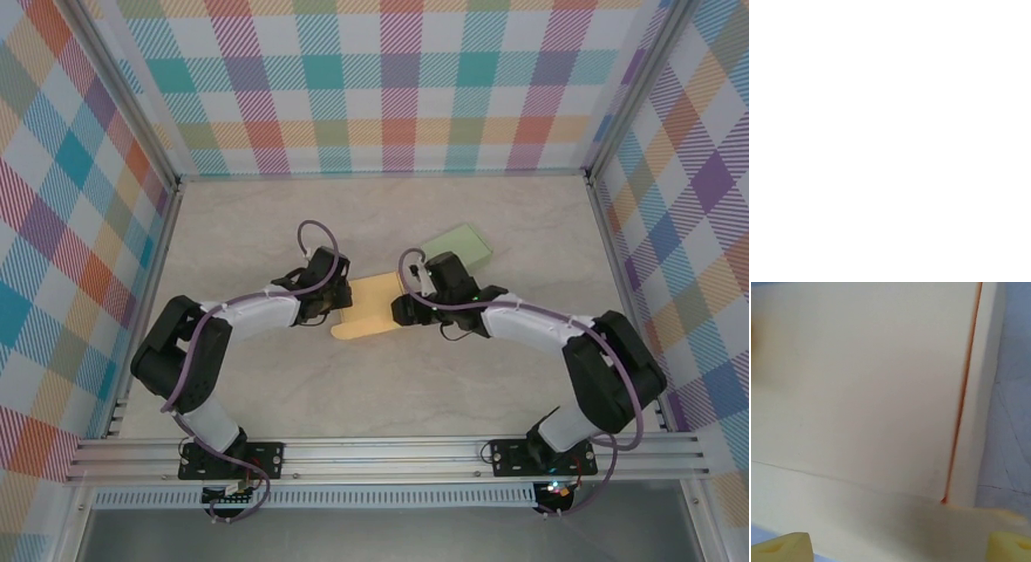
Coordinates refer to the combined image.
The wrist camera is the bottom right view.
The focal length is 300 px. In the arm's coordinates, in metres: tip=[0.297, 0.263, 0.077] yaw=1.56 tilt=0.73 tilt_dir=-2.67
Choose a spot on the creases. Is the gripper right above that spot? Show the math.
Creases: at (961, 403)
Spot straight below the gripper: (922, 535)
Offset right in the image ≈ 0.018 m
Offset up in the image ≈ 0.050 m
Image right, in the arm's axes = (cos(yaw), sin(yaw)) = (cos(1.56), sin(1.56)) = (0.011, 1.000)
Image up, in the arm's axes = (-sin(yaw), cos(yaw)) = (-1.000, 0.011)
Move = offset right × image right + offset up × image up = 0.018 × (0.011, 1.000) + 0.050 × (-1.000, 0.011) = (-0.050, 0.019) m
Goal = tip + move = (0.297, 0.263) + (-0.050, 0.019) = (0.247, 0.282) m
Distance to move = √((-0.050)² + 0.019²) = 0.053 m
Lined up (within 0.02 m)? 0.053 ≥ 0.02, so no
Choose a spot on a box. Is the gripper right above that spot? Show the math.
Box: at (860, 380)
Spot straight below the gripper: (922, 535)
Offset right in the image ≈ -0.028 m
Offset up in the image ≈ 0.067 m
Image right, in the arm's axes = (cos(yaw), sin(yaw)) = (cos(1.56), sin(1.56)) = (0.011, 1.000)
Image up, in the arm's axes = (-sin(yaw), cos(yaw)) = (-1.000, 0.011)
Move = offset right × image right + offset up × image up = -0.028 × (0.011, 1.000) + 0.067 × (-1.000, 0.011) = (-0.067, -0.027) m
Goal = tip + move = (0.297, 0.263) + (-0.067, -0.027) = (0.230, 0.236) m
Distance to move = √((-0.067)² + (-0.027)²) = 0.072 m
Lined up (within 0.02 m)? 0.072 ≥ 0.02, so no
